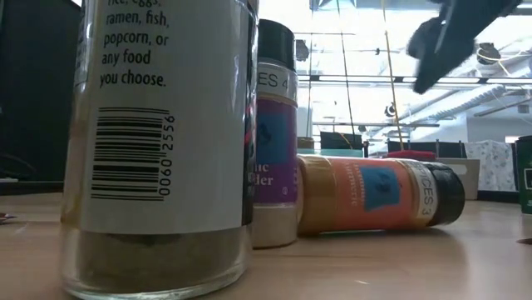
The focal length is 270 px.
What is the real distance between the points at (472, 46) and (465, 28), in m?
0.09
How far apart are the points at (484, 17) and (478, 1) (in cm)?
1.3
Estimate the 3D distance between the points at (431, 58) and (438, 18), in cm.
4.9
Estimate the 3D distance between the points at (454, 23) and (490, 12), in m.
0.02
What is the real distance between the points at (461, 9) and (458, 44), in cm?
2.5
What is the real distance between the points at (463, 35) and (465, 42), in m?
0.006
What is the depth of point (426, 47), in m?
0.27
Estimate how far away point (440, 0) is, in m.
0.27
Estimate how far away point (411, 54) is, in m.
0.33
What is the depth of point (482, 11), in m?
0.19
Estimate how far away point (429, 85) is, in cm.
25.6
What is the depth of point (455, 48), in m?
0.20
